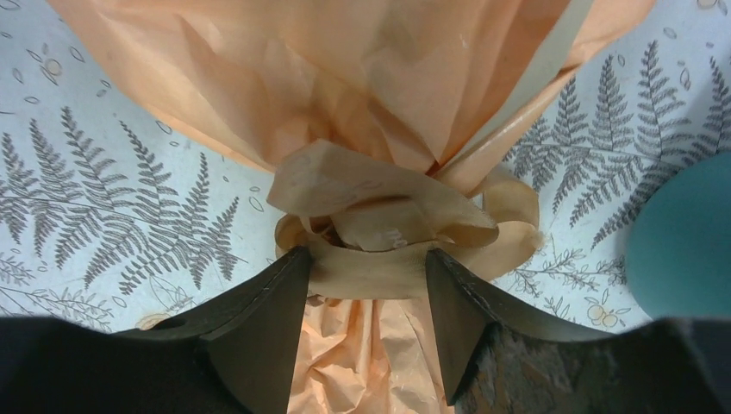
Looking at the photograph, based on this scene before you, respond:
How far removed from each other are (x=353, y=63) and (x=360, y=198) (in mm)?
41

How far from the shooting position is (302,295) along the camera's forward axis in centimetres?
13.0

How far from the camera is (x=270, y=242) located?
7.99 inches

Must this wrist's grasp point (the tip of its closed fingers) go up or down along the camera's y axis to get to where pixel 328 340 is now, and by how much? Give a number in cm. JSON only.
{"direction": "down", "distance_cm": 4.3}

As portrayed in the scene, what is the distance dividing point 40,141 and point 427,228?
0.671 ft

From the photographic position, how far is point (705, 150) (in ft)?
0.598

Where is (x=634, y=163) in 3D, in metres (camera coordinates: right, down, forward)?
(0.133, -0.024, 0.185)

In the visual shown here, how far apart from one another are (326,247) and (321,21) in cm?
7.3

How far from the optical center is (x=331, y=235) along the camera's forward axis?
0.137 meters

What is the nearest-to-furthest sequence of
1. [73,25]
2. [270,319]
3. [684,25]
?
[270,319]
[73,25]
[684,25]

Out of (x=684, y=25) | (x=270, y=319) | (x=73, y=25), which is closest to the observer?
(x=270, y=319)

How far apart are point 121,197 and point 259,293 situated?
15.0cm

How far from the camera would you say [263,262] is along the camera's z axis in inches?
8.13

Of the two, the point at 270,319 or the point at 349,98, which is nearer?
the point at 270,319

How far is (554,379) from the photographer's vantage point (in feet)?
0.166

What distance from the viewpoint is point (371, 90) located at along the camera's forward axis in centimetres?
11.2

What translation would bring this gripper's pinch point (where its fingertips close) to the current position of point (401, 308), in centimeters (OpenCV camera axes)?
(1.4, 2.3, 0.9)

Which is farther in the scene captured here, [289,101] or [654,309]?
[654,309]

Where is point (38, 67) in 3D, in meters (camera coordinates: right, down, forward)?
(-0.162, -0.070, 0.181)

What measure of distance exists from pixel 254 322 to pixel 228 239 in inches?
5.29

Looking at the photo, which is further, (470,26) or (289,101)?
(289,101)

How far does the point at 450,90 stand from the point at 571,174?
110 mm

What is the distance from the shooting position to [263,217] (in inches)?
7.84

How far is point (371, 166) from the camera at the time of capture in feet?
0.378

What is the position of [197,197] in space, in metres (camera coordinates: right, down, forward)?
(-0.091, -0.008, 0.197)

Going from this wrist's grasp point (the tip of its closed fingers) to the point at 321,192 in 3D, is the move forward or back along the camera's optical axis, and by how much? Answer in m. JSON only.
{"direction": "back", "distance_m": 0.032}

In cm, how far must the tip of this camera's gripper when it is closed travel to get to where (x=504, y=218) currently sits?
6.5
